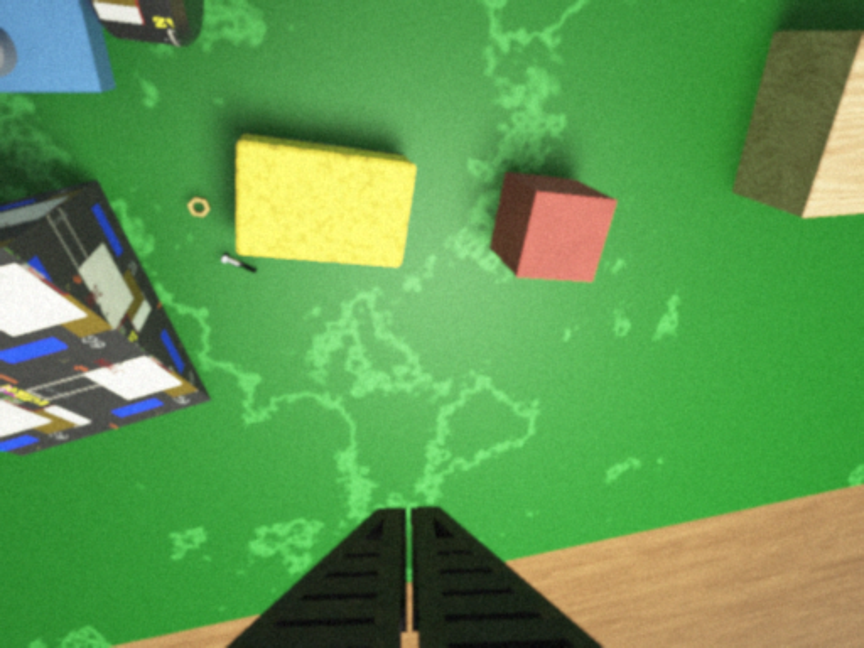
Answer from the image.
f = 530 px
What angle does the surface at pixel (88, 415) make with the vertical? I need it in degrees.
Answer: 55
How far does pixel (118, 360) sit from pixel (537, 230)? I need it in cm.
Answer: 24
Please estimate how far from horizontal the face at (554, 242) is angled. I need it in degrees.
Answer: 0
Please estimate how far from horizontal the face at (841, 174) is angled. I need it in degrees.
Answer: 0
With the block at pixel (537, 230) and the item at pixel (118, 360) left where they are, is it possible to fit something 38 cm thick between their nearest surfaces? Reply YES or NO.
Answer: NO
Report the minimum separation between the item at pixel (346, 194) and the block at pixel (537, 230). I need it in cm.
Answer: 6
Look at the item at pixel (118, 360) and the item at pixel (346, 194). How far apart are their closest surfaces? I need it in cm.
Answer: 6
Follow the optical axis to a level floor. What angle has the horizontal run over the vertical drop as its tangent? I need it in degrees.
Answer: 31
